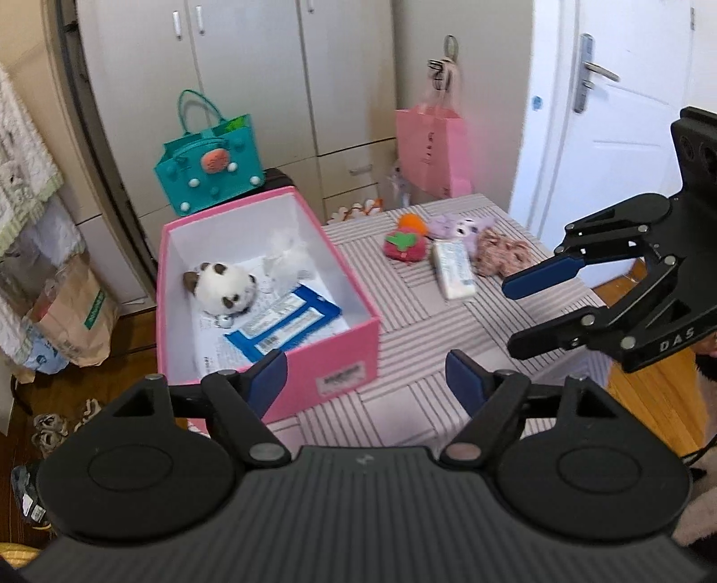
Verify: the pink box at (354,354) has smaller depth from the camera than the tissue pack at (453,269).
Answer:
Yes
